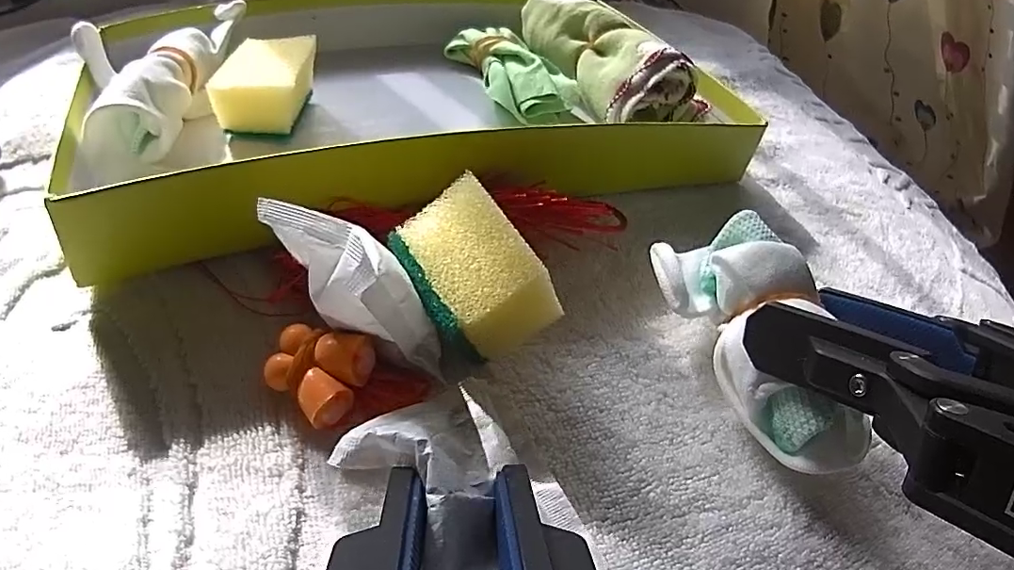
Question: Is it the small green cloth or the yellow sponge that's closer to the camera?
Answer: the yellow sponge

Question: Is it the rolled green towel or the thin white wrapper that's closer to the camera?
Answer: the thin white wrapper

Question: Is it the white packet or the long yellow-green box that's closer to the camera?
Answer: the white packet

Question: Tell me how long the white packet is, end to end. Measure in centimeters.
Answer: 4.9 cm

